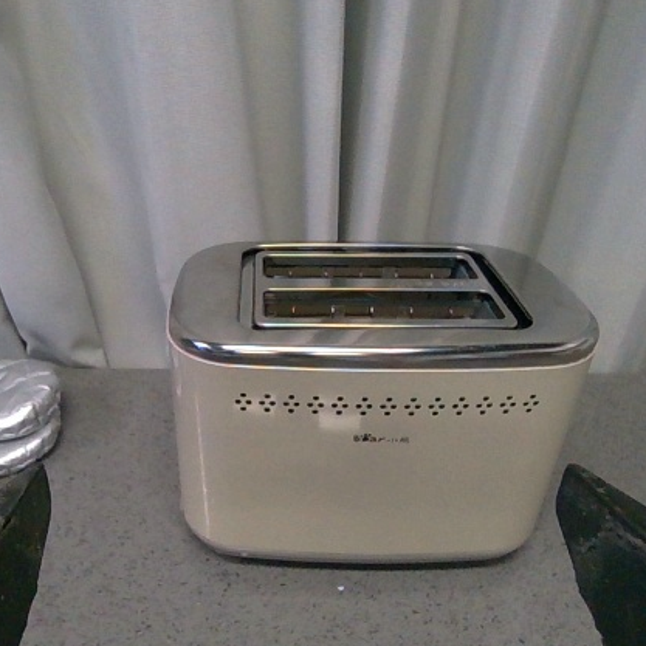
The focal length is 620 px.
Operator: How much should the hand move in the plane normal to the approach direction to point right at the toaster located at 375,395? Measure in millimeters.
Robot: right 64 mm; down 124 mm
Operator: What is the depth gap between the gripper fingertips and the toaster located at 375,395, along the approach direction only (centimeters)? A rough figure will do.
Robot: 20 cm
